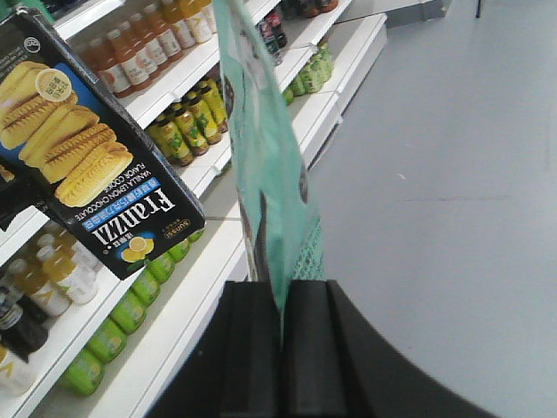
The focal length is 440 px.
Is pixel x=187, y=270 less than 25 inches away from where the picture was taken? no
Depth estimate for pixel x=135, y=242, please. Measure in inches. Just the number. 13.0
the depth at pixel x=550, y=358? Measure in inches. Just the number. 41.6
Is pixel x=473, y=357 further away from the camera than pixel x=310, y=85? no
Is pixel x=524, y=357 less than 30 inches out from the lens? no
